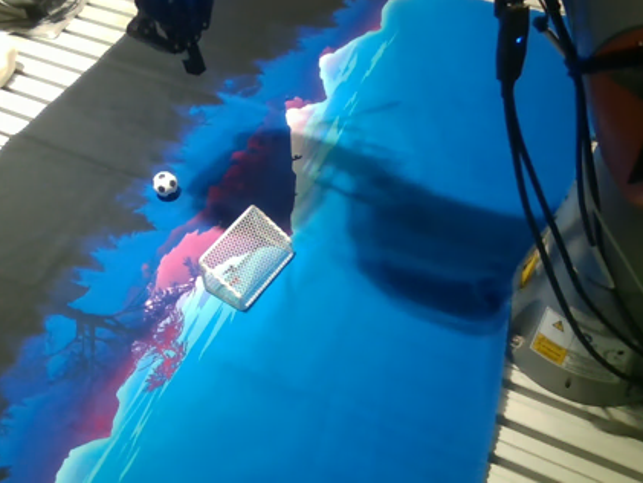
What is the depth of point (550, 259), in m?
0.70
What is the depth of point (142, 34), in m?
0.75
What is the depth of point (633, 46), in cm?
46.9
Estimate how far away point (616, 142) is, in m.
0.50
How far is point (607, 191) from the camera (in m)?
0.53
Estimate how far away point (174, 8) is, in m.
0.76
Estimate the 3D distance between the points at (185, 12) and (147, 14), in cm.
5.2
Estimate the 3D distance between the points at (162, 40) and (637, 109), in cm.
48.6
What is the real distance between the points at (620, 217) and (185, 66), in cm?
50.1
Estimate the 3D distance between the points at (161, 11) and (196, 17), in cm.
4.7
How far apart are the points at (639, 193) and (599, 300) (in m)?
0.19
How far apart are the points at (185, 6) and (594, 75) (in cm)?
45.4
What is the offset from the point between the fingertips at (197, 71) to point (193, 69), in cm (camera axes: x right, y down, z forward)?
-0.4, 0.1, -1.5
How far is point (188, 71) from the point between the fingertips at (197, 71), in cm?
1.9
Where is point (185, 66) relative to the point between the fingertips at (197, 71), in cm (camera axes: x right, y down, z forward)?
-1.3, -0.3, -1.5
